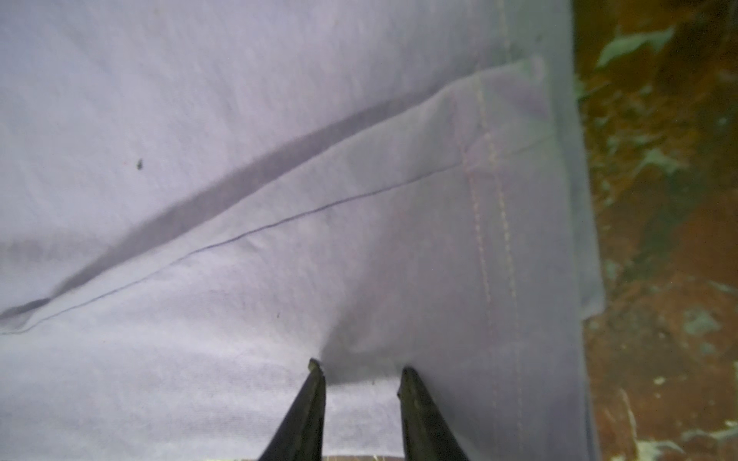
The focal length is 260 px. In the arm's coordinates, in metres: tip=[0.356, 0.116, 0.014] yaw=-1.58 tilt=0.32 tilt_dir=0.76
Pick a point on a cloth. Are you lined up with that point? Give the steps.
Cloth: at (290, 181)
Spot straight below the gripper: (359, 371)
Error right in the image ≈ -0.022 m
Error up in the image ≈ 0.067 m
Image right, in the arm's axes = (cos(yaw), sin(yaw)) = (cos(-1.58), sin(-1.58)) = (-0.009, -1.000)
Image up, in the arm's axes = (-sin(yaw), cos(yaw)) = (1.000, -0.009)
Move = error right * image right + error up * image up = -0.022 * (-0.009, -1.000) + 0.067 * (1.000, -0.009) = (0.067, 0.021) m
Goal = tip + move = (0.356, 0.116) + (0.067, 0.021) = (0.423, 0.137) m
Length of the move = sqrt(0.067^2 + 0.021^2) = 0.070 m
Lined up (within 0.02 m)? 0.070 >= 0.02, so no
